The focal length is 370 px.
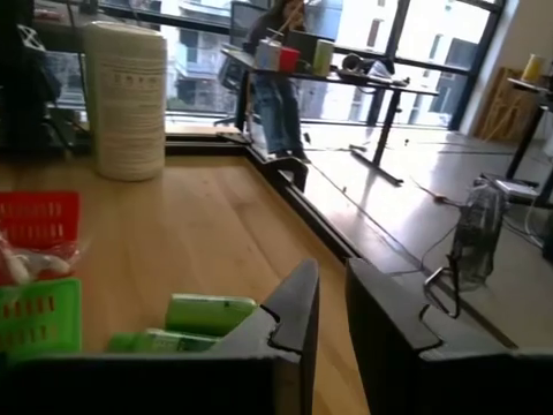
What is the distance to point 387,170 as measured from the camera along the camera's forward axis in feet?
11.073

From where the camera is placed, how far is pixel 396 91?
294.0 cm

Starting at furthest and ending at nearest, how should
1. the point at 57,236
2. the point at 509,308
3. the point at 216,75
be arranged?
the point at 216,75 > the point at 509,308 > the point at 57,236

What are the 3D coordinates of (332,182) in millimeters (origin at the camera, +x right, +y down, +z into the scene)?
(446, -196, 2927)

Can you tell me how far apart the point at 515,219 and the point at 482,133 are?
2.211 meters

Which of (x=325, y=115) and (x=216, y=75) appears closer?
(x=216, y=75)

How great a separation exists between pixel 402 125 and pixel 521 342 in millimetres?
3455

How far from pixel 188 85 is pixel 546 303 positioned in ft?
10.331

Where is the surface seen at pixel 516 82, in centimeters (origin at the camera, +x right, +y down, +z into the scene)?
(202.2, -105.3, 298.3)

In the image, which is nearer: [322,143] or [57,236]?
[57,236]

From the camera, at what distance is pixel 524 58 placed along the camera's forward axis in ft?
13.767

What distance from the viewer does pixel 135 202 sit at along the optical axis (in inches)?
21.24

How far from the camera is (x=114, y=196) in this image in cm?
54.6

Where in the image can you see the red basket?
[5, 225]

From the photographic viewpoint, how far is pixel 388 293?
7.9 centimetres

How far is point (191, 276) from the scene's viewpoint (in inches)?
16.56

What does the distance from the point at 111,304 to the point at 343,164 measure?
3.119 m

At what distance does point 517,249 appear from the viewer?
241.3 centimetres
